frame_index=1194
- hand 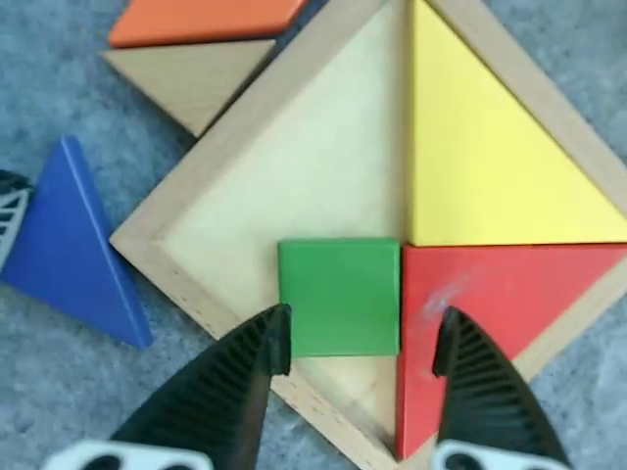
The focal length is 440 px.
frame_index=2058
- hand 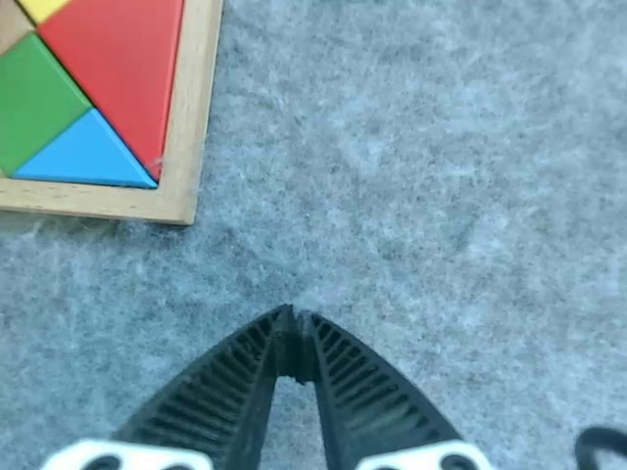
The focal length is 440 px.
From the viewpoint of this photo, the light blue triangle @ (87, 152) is 5.4 inches away.
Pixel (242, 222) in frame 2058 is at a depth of 5.5 inches.
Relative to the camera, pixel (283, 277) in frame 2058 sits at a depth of 5.4 inches.
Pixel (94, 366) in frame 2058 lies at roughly 5.4 inches from the camera.
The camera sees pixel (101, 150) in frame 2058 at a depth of 5.4 inches.
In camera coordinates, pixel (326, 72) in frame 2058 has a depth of 5.7 inches.
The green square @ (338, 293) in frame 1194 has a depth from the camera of 5.0 inches.
